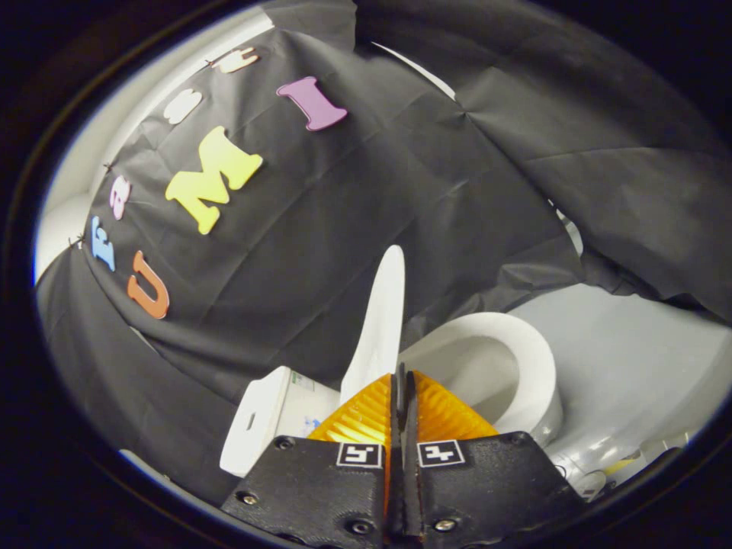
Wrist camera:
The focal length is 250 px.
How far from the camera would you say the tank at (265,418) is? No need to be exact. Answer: About 36 centimetres
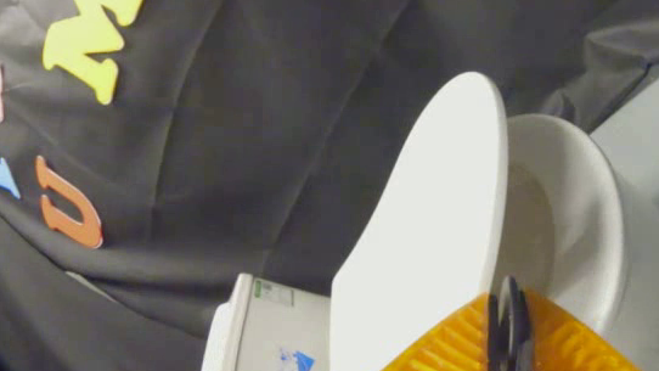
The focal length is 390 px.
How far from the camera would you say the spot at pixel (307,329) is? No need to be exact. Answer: About 59 centimetres
